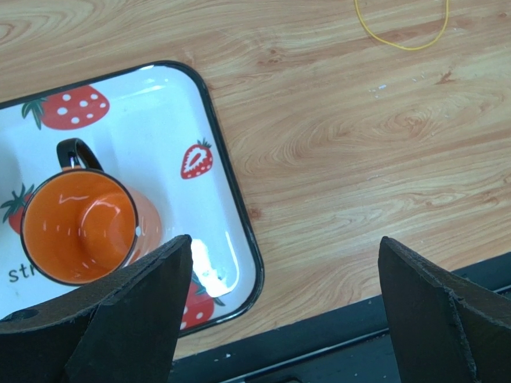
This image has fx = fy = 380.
[request] Suppose the picture is rotated 270 degrees counterclockwise. Is the orange mug located at (81,226) then in the bottom or top half?
[reply] top
[request] Would the orange mug located at (81,226) be in the half of this photo touching the neighbouring image if the neighbour went on the right?
[reply] no
